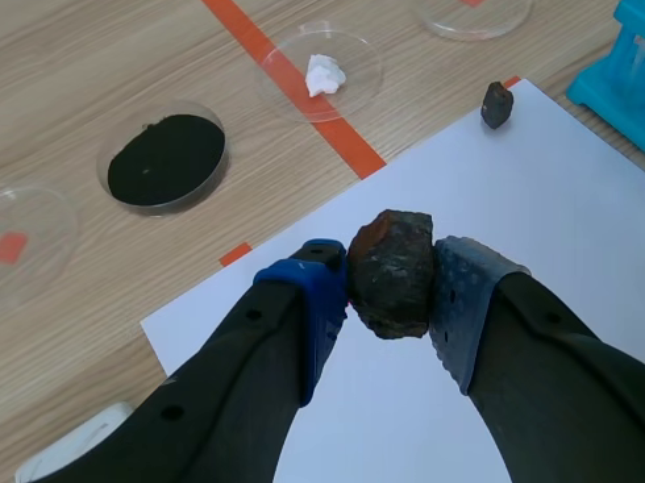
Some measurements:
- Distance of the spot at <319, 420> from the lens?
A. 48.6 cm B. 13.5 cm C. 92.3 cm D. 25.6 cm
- D. 25.6 cm
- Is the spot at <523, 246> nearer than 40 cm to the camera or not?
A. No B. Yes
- B. Yes
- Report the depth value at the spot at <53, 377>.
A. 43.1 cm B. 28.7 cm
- B. 28.7 cm
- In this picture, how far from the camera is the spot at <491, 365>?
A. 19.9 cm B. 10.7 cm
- B. 10.7 cm
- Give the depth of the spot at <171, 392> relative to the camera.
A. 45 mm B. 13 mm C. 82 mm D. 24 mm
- C. 82 mm
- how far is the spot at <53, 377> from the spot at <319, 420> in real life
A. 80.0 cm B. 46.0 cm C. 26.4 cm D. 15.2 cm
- D. 15.2 cm
